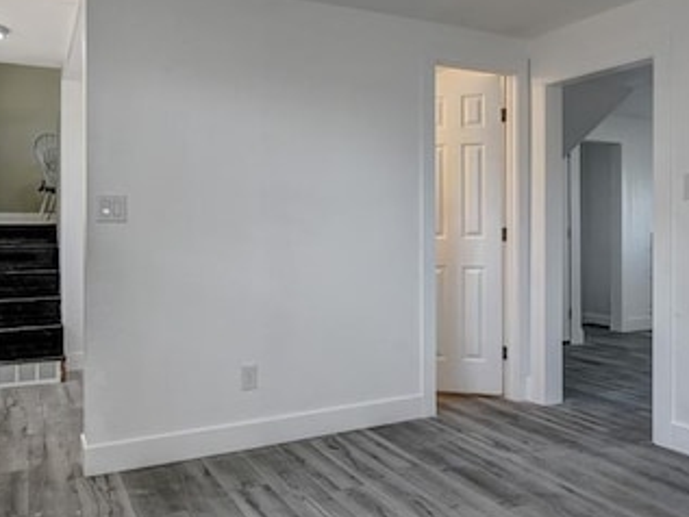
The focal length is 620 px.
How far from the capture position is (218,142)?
313cm

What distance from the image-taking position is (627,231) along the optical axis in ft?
22.8

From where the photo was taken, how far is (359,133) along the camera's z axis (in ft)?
11.5

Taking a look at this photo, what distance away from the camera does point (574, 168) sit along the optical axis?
22.3ft

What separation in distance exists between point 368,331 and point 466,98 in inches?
69.2

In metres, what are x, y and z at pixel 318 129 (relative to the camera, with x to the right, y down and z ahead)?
(-0.14, -0.72, 3.38)

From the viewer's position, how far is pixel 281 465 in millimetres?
2998

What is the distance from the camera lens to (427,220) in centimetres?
369

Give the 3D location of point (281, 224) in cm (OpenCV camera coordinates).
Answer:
(-33, -19, 330)

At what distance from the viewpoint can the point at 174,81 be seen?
3.03 m

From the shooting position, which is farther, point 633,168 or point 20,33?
point 633,168

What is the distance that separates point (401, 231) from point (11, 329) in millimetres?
2954

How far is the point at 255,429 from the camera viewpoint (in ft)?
10.7

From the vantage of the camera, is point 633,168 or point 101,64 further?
point 633,168

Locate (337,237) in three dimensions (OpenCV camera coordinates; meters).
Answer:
(-0.03, -0.12, 3.46)

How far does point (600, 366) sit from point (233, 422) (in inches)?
130

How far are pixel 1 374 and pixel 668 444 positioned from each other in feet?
14.0

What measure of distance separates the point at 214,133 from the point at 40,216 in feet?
14.7

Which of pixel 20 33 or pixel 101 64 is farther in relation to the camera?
pixel 20 33

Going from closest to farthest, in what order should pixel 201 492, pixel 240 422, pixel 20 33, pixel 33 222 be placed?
pixel 201 492
pixel 240 422
pixel 20 33
pixel 33 222

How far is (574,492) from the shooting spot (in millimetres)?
2662

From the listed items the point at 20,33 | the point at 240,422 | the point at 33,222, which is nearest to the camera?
the point at 240,422

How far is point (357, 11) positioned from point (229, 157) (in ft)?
3.73
